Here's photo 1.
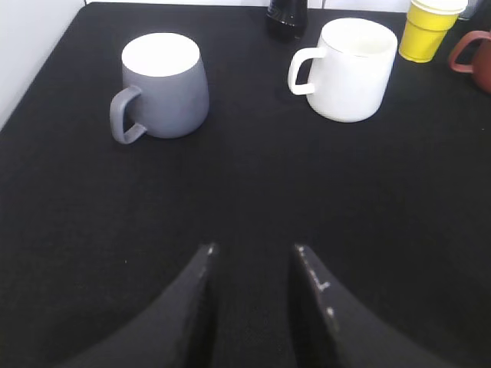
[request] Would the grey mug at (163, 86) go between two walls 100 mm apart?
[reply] Yes.
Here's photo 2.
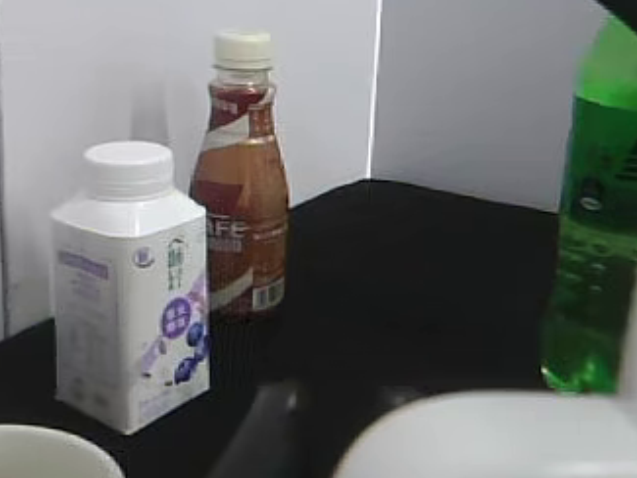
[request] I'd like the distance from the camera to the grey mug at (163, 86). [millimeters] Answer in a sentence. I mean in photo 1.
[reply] It's 343 mm away.
